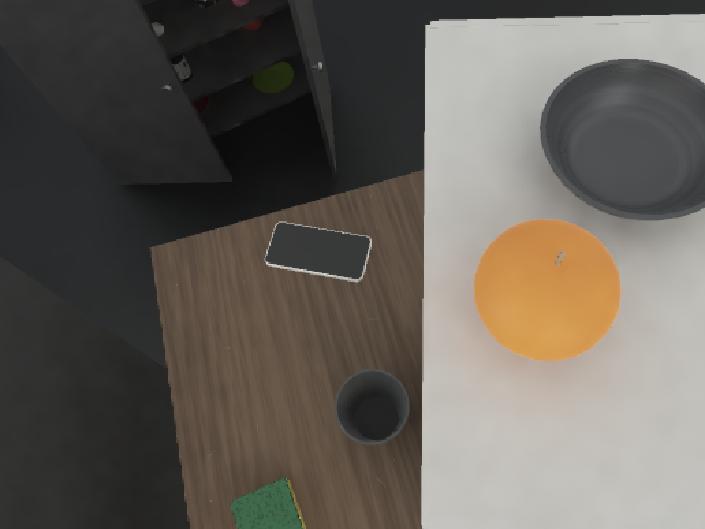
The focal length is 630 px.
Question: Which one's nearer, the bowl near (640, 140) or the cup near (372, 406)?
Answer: bowl

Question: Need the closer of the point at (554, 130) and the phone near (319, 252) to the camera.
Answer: point at (554, 130)

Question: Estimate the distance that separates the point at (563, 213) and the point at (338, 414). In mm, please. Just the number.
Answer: 491

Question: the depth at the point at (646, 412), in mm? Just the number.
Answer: 303

